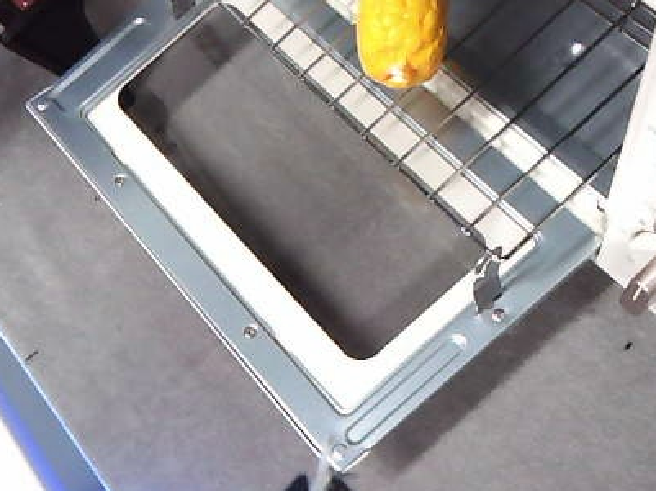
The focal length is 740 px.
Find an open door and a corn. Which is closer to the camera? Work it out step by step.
Open door: at (277, 362), depth: about 36.5 cm
Corn: at (401, 17), depth: about 31.2 cm
Depths: 31.2 < 36.5
Closer: corn
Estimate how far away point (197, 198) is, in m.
0.400
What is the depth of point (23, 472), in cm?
42.0
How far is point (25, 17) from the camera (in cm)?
42.6
